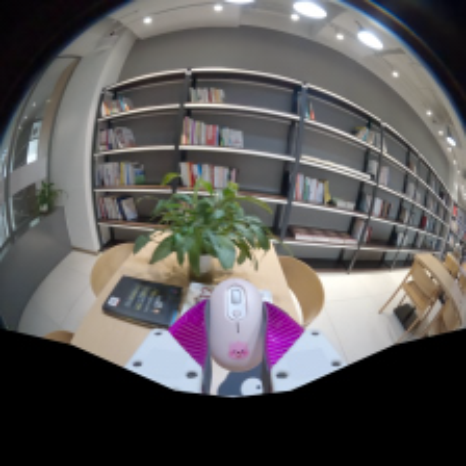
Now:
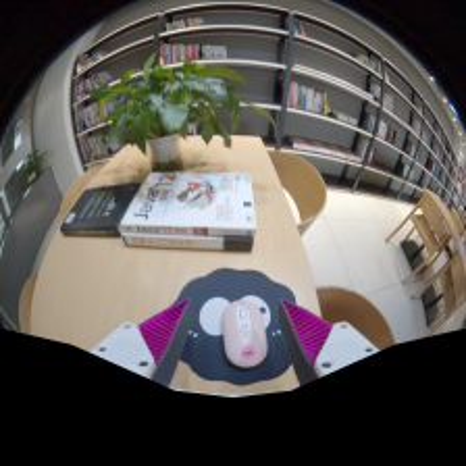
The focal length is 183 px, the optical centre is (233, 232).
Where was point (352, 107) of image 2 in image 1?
[351, 188]
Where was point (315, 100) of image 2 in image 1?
[317, 191]
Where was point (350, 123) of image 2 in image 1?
[348, 209]
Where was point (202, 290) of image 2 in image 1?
[242, 373]
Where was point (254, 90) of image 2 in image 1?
[263, 181]
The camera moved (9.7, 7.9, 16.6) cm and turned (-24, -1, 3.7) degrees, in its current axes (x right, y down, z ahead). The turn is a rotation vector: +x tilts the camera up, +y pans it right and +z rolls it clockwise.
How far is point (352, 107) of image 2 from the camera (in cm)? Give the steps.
Same point in image 1: (351, 188)
Lens distortion: too large to triangulate
Depth ≈ 135.2 cm
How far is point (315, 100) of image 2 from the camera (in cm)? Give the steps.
Same point in image 1: (317, 191)
Lens distortion: too large to triangulate
Depth ≈ 126.8 cm
